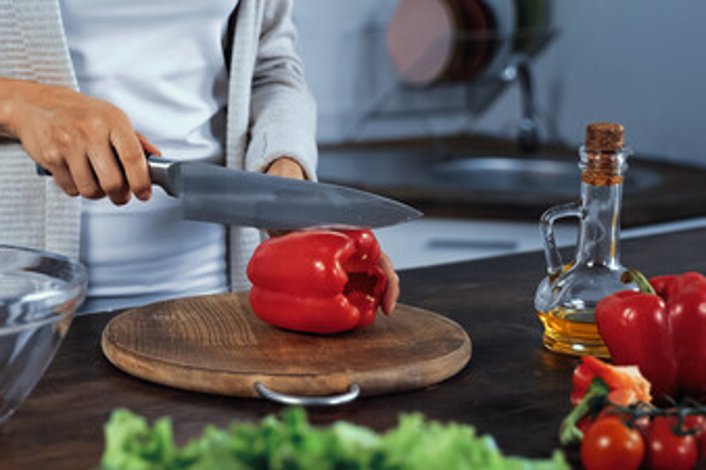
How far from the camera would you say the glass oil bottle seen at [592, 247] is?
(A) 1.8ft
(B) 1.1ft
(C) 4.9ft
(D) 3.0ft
C
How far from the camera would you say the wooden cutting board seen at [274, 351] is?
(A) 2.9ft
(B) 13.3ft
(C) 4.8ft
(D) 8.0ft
C
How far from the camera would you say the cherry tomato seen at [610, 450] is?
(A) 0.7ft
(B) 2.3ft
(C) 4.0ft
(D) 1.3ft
C
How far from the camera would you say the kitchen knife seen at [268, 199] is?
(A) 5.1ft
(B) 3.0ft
A
